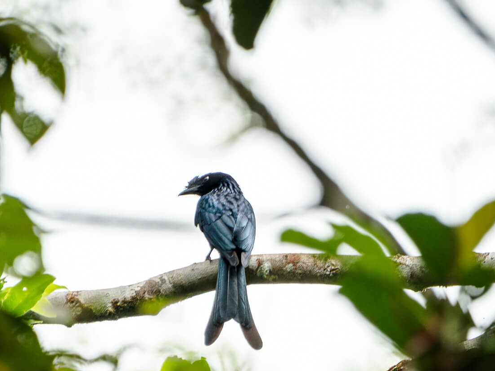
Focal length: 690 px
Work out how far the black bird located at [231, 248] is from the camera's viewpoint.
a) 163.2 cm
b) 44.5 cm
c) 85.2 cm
c
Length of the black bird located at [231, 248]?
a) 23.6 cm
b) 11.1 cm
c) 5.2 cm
a
